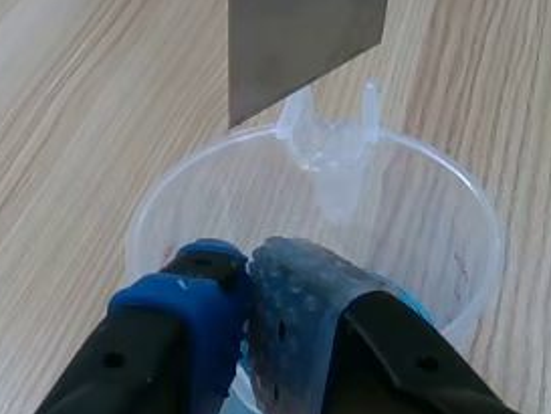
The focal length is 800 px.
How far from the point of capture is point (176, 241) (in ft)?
0.73

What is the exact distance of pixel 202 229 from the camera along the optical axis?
0.761 feet

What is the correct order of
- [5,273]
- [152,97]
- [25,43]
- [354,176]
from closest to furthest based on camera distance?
[354,176] < [5,273] < [152,97] < [25,43]

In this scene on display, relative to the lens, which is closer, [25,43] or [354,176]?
[354,176]

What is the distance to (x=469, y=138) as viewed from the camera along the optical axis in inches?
14.58

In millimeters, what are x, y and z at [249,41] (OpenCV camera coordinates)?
(-5, -31, 152)

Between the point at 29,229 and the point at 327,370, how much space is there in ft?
0.85

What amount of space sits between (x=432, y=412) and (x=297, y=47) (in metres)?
0.10

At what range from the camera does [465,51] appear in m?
0.42

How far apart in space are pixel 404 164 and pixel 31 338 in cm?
15.6

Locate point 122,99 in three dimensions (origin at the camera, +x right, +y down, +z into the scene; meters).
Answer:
(-0.079, -0.055, 0.409)

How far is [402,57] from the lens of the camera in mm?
421

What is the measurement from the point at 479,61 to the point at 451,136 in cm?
6.2

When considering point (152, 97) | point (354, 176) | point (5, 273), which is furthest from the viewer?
point (152, 97)

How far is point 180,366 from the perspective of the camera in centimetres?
9.9

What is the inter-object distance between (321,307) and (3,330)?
0.22 meters

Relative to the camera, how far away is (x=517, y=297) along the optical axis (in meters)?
0.30

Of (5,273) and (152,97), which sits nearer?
(5,273)

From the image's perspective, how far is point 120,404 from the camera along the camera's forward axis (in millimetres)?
81

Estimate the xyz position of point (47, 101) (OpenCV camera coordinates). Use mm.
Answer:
(-119, -55, 411)

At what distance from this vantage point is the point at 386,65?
41.6 centimetres
